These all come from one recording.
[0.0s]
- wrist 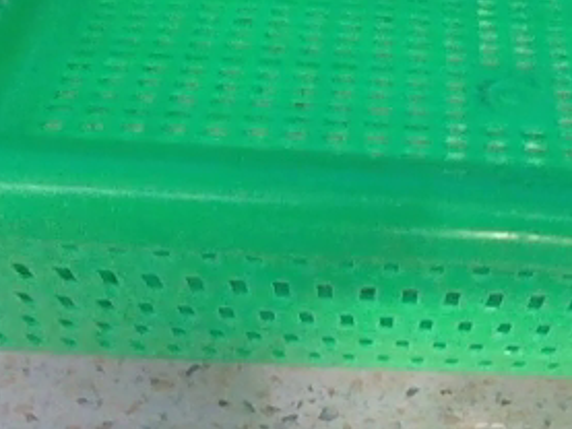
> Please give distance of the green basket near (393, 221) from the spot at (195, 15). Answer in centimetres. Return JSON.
{"result_cm": 20.1}
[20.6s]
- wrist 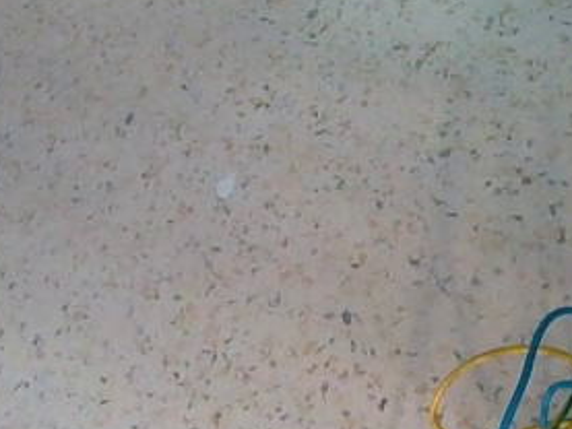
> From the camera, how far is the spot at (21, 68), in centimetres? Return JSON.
{"result_cm": 38.4}
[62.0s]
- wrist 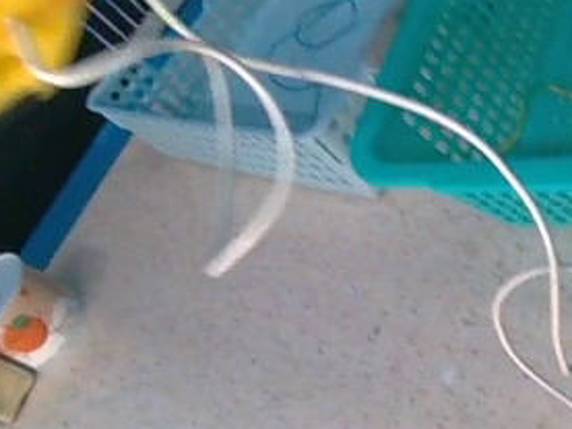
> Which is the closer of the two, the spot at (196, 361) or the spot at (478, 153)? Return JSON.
{"result": "spot at (478, 153)"}
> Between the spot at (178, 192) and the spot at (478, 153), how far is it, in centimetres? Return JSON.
{"result_cm": 31.8}
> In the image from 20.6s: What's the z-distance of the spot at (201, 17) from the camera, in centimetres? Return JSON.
{"result_cm": 33.0}
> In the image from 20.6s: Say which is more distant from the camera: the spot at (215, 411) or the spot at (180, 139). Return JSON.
{"result": "spot at (180, 139)"}
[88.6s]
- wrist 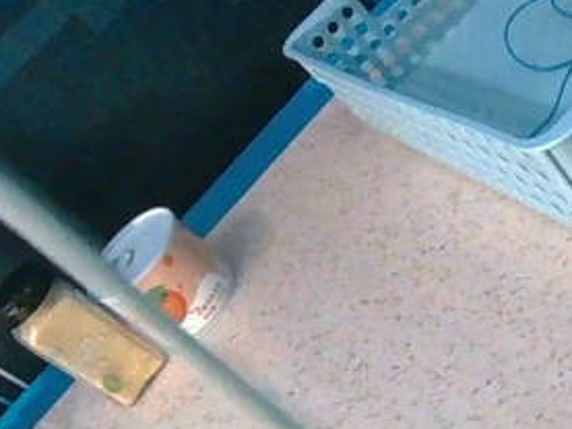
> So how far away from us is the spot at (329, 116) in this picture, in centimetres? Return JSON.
{"result_cm": 63.7}
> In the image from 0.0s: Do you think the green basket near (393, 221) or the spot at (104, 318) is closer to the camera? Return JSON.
{"result": "green basket near (393, 221)"}
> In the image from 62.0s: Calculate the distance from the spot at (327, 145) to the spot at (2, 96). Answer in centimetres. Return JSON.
{"result_cm": 34.3}
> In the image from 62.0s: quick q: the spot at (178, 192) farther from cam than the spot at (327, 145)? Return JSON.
{"result": true}
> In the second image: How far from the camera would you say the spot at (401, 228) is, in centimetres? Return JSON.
{"result_cm": 24.3}
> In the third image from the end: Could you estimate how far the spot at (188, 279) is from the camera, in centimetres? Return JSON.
{"result_cm": 28.3}
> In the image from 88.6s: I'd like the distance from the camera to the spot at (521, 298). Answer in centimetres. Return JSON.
{"result_cm": 37.6}
